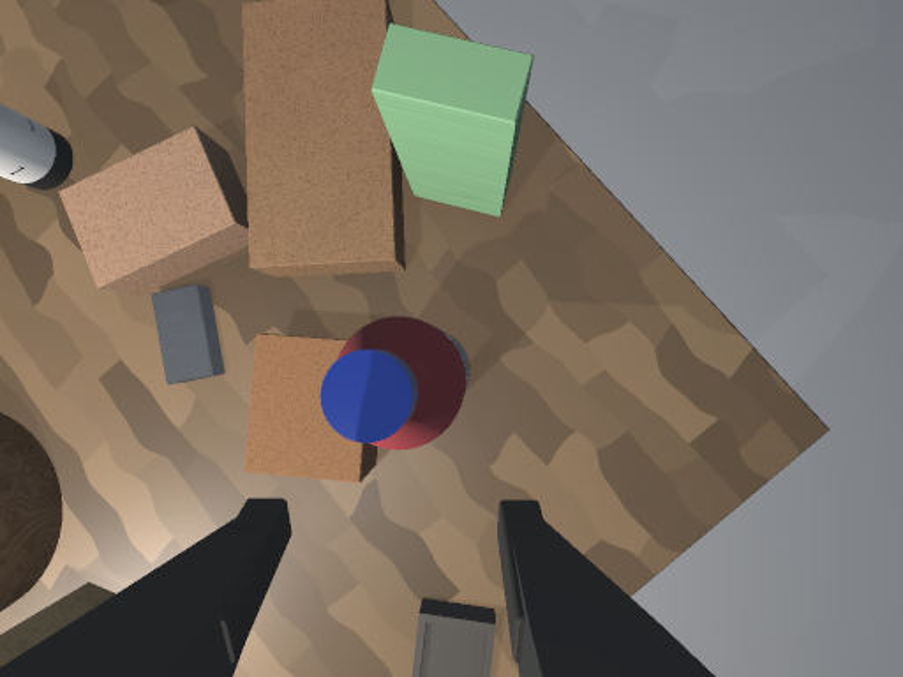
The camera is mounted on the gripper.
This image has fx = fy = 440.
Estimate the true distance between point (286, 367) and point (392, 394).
~17.3 cm
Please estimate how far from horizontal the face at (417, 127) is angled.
~90 degrees
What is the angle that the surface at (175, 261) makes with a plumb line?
~1 degree
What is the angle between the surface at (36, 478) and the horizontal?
~84 degrees
